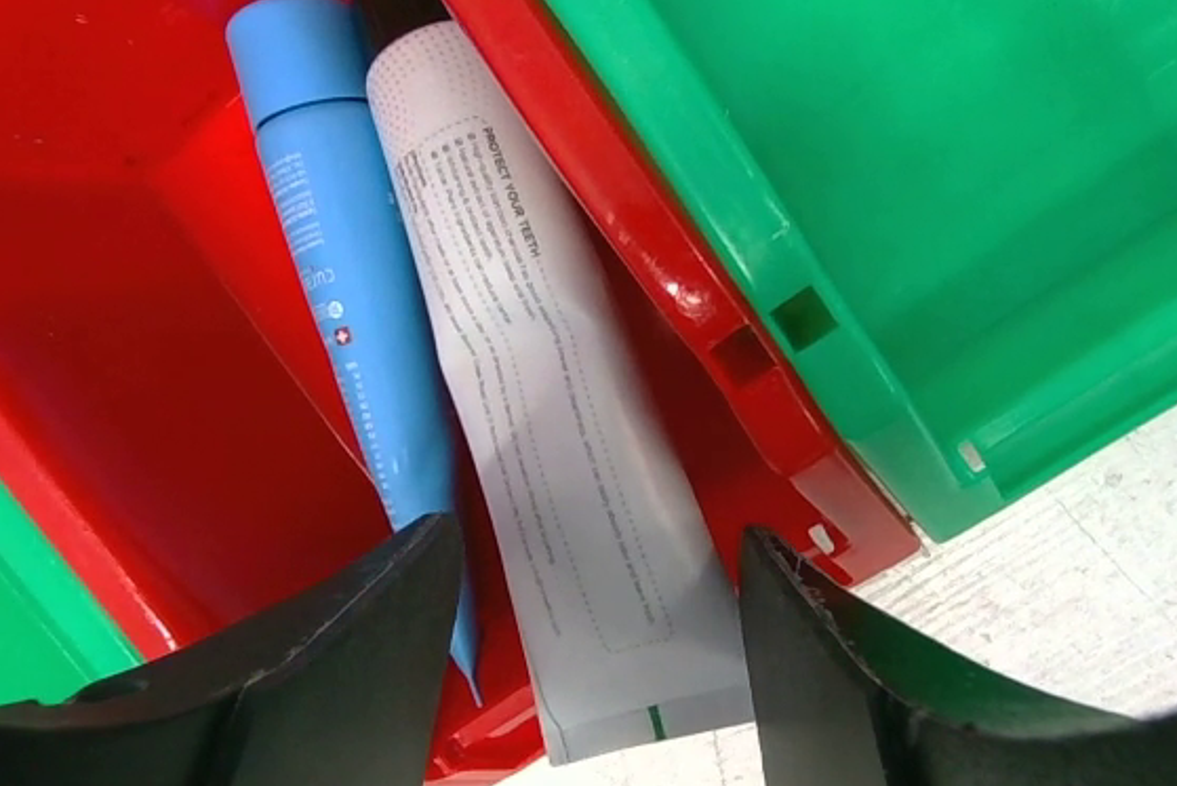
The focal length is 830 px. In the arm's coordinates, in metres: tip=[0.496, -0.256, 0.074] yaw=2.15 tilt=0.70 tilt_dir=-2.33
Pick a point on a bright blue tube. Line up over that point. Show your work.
Bright blue tube: pixel (297, 49)
Spot straight below the gripper: (596, 537)
Error right in the picture ≈ -0.064 m
Error up in the picture ≈ 0.090 m
Picture right, in the arm's axes = (cos(yaw), sin(yaw)) = (cos(2.15), sin(2.15)) = (-0.547, 0.837)
Picture up, in the arm's axes = (-sin(yaw), cos(yaw)) = (-0.837, -0.547)
Move = error right · picture right + error up · picture up = -0.064 · (-0.547, 0.837) + 0.090 · (-0.837, -0.547) = (-0.040, -0.103) m
Target = tip + move = (0.496, -0.256) + (-0.040, -0.103) = (0.456, -0.359) m
Distance to move = √((-0.040)² + (-0.103)²) = 0.110 m
Lined up before the move (within 0.02 m)? 0.110 ≥ 0.02, so no
